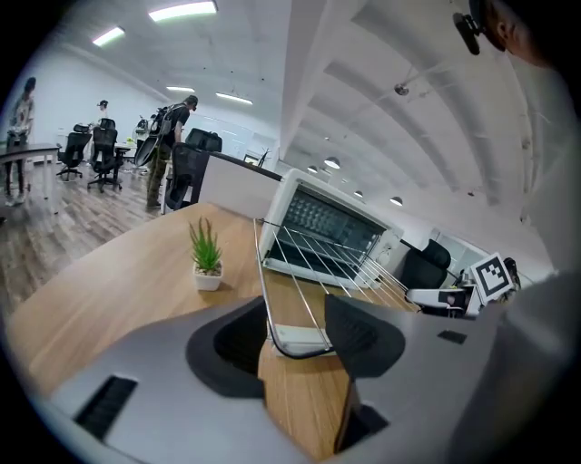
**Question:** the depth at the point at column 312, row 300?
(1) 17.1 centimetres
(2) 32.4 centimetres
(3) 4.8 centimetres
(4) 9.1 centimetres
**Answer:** (2)

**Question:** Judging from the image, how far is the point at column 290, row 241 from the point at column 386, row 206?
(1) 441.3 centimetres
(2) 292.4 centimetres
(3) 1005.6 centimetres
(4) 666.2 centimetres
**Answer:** (4)

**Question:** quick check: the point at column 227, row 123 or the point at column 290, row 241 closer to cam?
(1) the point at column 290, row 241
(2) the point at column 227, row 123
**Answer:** (1)

